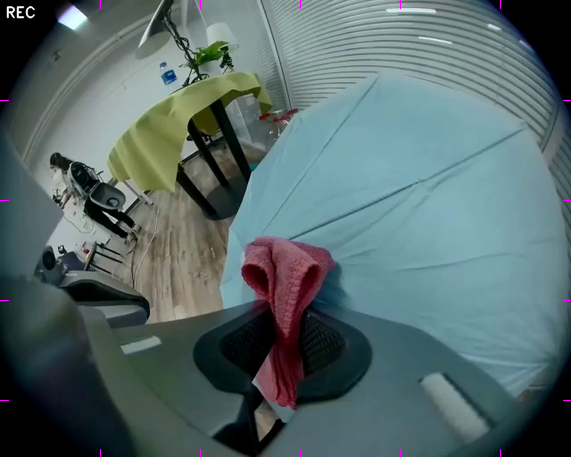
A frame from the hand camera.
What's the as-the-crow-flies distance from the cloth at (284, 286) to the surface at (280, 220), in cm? 8.8 centimeters
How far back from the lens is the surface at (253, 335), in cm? 6.9 centimeters
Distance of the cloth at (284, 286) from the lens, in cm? 8.3 centimeters
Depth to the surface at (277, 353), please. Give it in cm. 8.9 centimeters
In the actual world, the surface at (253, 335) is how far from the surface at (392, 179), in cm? 15.2 centimeters
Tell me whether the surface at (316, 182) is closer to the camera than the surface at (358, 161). No
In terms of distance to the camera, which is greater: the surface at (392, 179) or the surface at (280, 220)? The surface at (280, 220)
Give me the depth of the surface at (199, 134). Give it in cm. 86.7 centimeters
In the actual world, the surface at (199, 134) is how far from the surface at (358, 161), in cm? 129.7 centimeters
